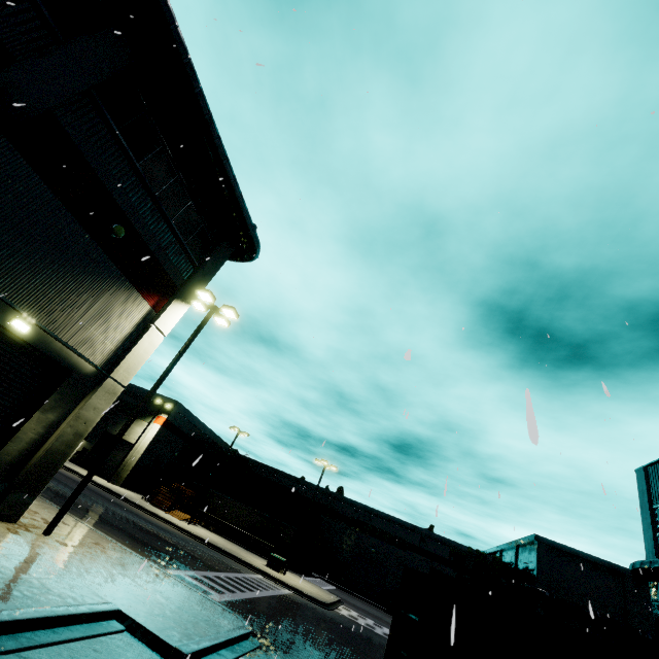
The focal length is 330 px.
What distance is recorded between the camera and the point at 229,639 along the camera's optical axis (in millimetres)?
9164

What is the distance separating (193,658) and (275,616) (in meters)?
9.58

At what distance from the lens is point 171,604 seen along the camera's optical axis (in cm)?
967

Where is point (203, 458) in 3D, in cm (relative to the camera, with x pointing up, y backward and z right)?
(-1993, -5081, -1945)

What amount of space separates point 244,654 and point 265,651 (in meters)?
1.45

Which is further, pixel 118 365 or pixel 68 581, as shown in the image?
pixel 118 365

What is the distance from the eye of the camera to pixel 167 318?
13992mm

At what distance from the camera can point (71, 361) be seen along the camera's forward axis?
10.9 metres

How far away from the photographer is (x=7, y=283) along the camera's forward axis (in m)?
8.95

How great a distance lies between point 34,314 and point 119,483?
1417 inches

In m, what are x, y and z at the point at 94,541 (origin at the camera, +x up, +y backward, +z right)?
(-7.91, -12.32, -8.80)

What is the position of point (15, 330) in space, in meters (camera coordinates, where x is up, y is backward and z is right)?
(-0.01, -9.34, -8.89)

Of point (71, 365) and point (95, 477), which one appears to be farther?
point (95, 477)

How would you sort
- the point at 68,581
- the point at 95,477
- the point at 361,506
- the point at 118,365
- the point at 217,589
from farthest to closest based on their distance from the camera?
the point at 361,506 → the point at 95,477 → the point at 217,589 → the point at 118,365 → the point at 68,581

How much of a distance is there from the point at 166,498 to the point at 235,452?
24.2m

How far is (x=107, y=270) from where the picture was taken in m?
11.4

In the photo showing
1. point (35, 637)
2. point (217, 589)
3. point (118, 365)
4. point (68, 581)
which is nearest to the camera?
point (35, 637)

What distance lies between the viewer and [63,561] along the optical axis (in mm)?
9078

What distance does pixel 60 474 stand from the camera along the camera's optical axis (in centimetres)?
2764

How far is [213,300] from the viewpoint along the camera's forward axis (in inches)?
587

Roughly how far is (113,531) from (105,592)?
33.7 feet

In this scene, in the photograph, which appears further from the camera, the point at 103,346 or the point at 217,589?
the point at 217,589

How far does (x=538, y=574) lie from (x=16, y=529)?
57.4 metres
